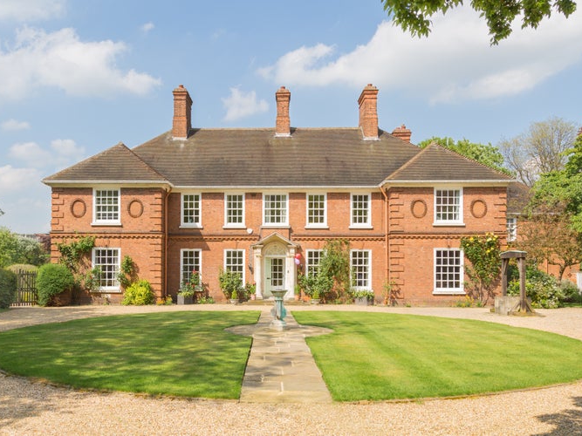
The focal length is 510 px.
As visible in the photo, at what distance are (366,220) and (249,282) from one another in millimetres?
6976

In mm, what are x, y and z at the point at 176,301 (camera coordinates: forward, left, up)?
(25688, 5815, -4235)

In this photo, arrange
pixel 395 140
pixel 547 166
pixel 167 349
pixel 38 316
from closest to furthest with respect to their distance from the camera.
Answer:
pixel 167 349
pixel 38 316
pixel 395 140
pixel 547 166

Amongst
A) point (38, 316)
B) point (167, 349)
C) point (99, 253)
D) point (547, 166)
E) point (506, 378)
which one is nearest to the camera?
point (506, 378)

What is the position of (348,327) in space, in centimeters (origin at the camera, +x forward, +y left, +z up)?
(1540, -174, -331)

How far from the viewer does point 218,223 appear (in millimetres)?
26639

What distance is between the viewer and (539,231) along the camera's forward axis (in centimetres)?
2700

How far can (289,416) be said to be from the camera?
6.90 metres

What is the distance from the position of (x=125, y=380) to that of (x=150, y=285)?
17.0m

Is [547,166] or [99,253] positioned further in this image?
[547,166]

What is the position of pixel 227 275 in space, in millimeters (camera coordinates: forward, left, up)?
(25871, 3259, -2963)

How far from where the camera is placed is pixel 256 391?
8021 mm

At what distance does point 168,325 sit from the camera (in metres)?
15.5

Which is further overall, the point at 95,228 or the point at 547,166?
the point at 547,166

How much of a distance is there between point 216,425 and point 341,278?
20.0m

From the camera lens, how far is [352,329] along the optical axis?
1499 cm

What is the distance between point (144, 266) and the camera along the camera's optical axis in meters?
25.1

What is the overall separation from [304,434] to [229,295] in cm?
1998

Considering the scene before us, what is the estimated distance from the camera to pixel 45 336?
13.2 m

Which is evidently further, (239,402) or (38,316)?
(38,316)

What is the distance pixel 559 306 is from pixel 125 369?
22.5 metres

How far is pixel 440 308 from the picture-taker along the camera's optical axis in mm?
24134

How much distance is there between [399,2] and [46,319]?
55.2ft
